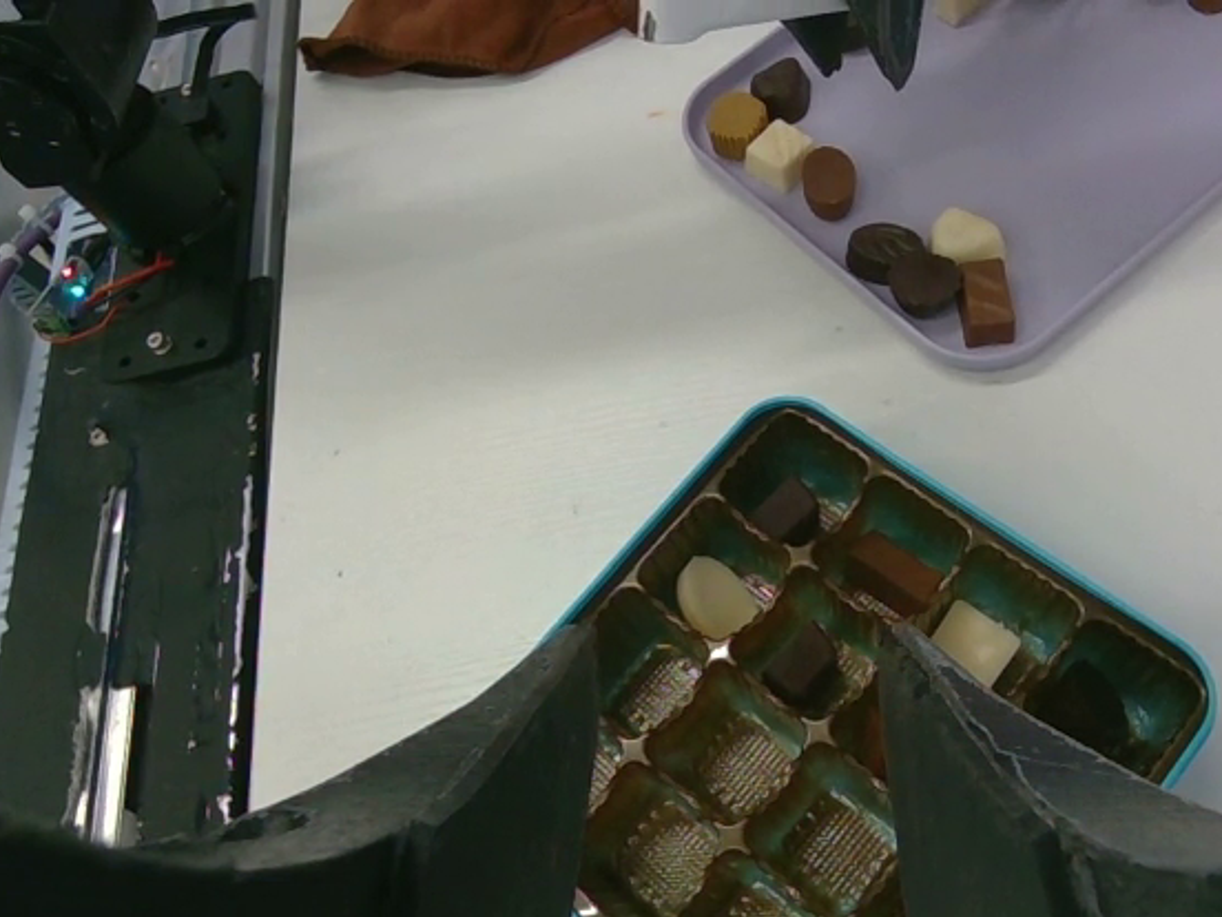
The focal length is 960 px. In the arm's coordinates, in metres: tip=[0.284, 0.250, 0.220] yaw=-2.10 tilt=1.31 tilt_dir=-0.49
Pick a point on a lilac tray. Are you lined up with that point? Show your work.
Lilac tray: at (1085, 111)
Going straight down, the gripper lands at: (817, 817)
Gap right in the picture ≈ 0.133 m
Gap up in the picture ≈ 0.315 m
Picture right, in the arm's axes = (cos(yaw), sin(yaw)) = (cos(-2.10), sin(-2.10)) = (-0.505, -0.863)
Picture up, in the arm's axes = (-sin(yaw), cos(yaw)) = (0.863, -0.505)
Move = gap right * picture right + gap up * picture up = 0.133 * (-0.505, -0.863) + 0.315 * (0.863, -0.505) = (0.205, -0.274) m
Goal = tip + move = (0.284, 0.250) + (0.205, -0.274) = (0.489, -0.024) m
Length of the move = sqrt(0.205^2 + (-0.274)^2) = 0.342 m
Lined up (within 0.02 m)? 0.342 >= 0.02, so no
